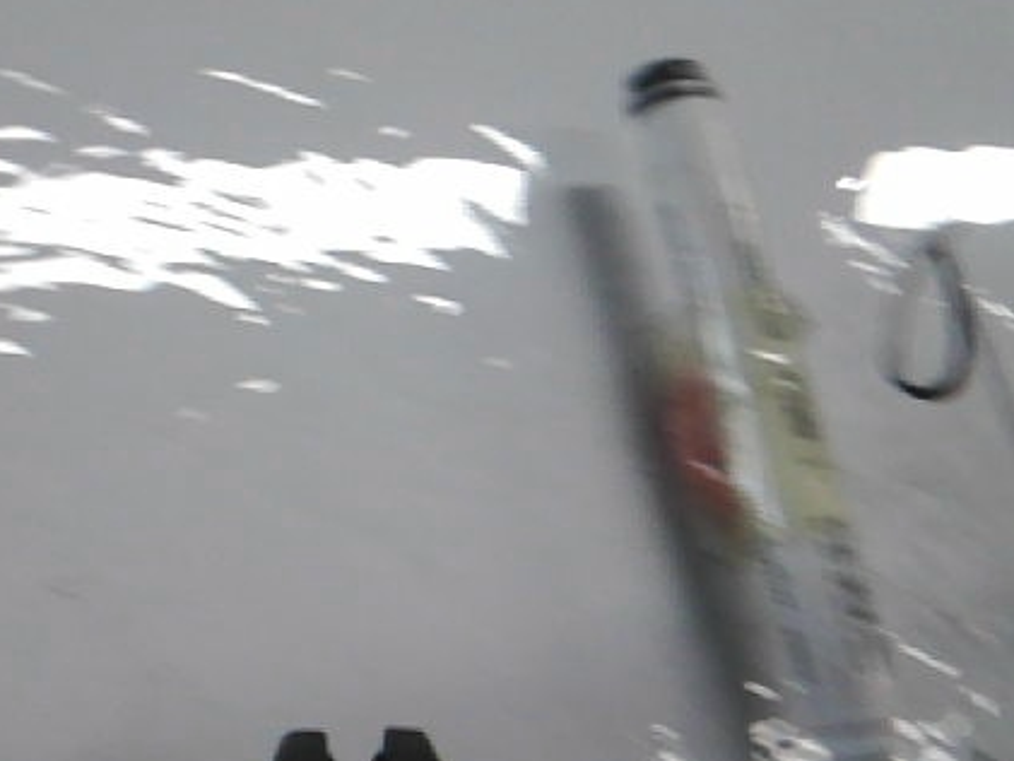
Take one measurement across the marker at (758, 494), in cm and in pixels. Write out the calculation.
Real size ≈ 2.6 cm
Endpoints: (688, 513), (834, 474)
Apparent size = √((834 − 688)² + (513 − 474)²) = 151 px
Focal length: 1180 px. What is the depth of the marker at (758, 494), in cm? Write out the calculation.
Distance = focal length × real size ÷ apparent size = 1180 × 2.6 ÷ 151 = 20.3 cm
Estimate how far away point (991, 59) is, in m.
0.290
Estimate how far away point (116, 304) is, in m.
0.187
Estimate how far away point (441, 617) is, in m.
0.192
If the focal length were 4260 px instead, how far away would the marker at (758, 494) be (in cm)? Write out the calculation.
Distance = focal length × real size ÷ apparent size = 4260 × 2.6 ÷ 151 = 73.4 cm
